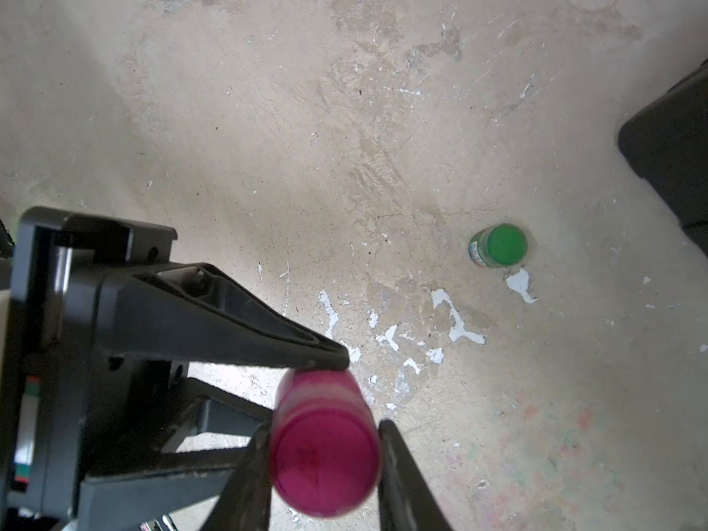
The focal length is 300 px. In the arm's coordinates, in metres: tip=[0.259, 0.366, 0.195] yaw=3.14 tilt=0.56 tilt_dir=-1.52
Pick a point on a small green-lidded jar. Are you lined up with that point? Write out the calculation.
Small green-lidded jar: pixel (499, 243)
Spot straight below the gripper: (321, 440)
Error right in the image ~ 0.138 m
Error up in the image ~ 0.085 m
Image right, in the arm's axes = (cos(yaw), sin(yaw)) = (cos(3.14), sin(3.14)) = (-1.000, 0.002)
Image up, in the arm's axes = (-sin(yaw), cos(yaw)) = (-0.002, -1.000)
Move = error right * image right + error up * image up = 0.138 * (-1.000, 0.002) + 0.085 * (-0.002, -1.000) = (-0.138, -0.085) m
Goal = tip + move = (0.259, 0.366) + (-0.138, -0.085) = (0.121, 0.281) m
Distance to move = sqrt((-0.138)**2 + (-0.085)**2) = 0.162 m
Lined up (within 0.02 m)? 0.162 >= 0.02, so no
